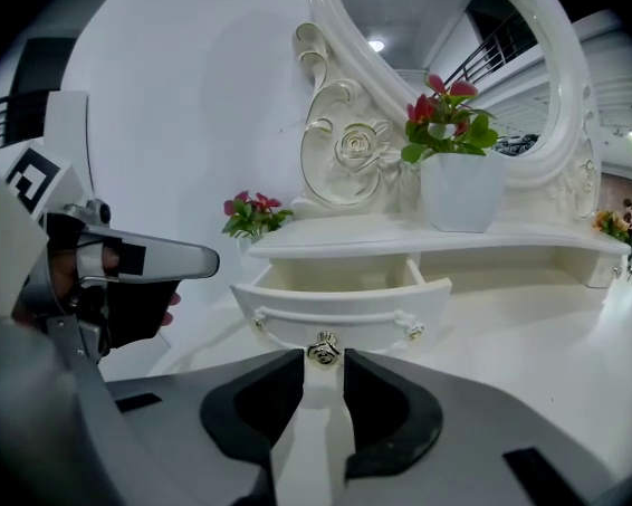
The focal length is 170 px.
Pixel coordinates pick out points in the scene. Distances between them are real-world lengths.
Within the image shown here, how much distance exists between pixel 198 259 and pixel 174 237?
1.376 ft

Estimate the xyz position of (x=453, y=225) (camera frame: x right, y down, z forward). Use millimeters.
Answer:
(122, -27, 124)

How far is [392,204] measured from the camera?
0.24m

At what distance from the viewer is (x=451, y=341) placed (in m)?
0.12

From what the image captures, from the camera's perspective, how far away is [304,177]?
9.59 inches

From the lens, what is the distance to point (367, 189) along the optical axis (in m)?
0.23

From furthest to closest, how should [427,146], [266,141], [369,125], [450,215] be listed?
[266,141]
[369,125]
[427,146]
[450,215]

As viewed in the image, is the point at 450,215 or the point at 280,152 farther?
the point at 280,152

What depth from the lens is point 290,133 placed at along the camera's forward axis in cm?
25.6

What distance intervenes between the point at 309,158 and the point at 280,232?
120mm

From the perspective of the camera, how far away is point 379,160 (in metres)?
0.20

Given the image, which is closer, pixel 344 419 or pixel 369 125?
pixel 344 419

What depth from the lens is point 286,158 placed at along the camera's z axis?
0.897 feet

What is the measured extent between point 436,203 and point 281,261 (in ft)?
0.54

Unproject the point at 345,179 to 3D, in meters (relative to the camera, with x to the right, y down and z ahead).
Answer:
(0.042, -0.108, 0.236)

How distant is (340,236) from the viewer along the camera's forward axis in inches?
6.34

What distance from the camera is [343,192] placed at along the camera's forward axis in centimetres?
24.4

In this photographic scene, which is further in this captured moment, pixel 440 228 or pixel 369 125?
pixel 369 125

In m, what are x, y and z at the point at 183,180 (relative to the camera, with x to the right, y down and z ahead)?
(-0.310, -0.174, 0.329)

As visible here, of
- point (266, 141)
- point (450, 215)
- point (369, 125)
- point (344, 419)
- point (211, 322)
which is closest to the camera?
point (344, 419)

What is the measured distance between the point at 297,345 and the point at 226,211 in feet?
0.80

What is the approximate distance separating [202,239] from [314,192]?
305 millimetres

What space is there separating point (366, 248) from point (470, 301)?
0.16 metres
